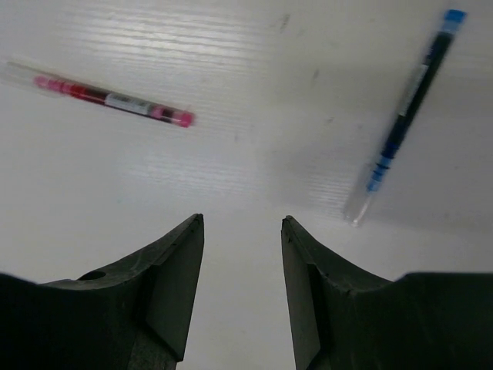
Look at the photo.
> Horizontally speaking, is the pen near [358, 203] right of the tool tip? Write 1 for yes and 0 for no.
1
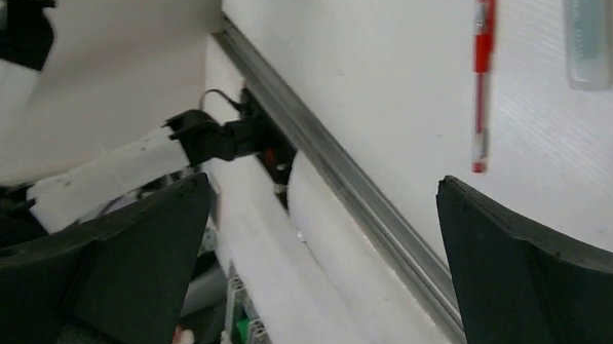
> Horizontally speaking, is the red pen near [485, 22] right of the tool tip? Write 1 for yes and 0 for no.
1
